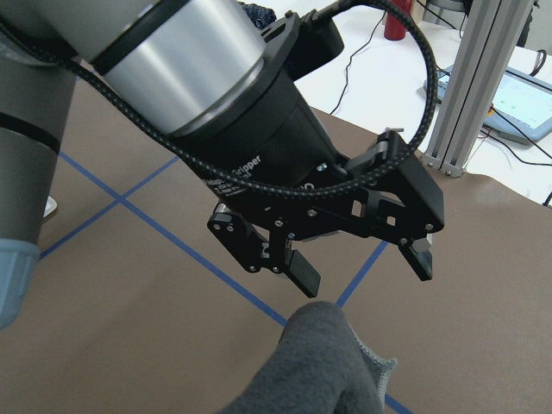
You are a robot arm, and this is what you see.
please estimate depth for the point at column 435, row 382
Around 46.3 centimeters
what's the real distance the point at column 402, row 120 to the point at column 363, row 265
Around 49.9 centimeters
Guess how far the point at column 498, row 243 is from the lens.
Around 58.2 centimeters
Along the viewing direction, how far away is the point at column 387, row 268?
Around 56.5 centimeters
Note to self: check how much farther the point at column 402, row 120 is from the camera than the point at column 109, row 266.
Around 35.0 centimeters
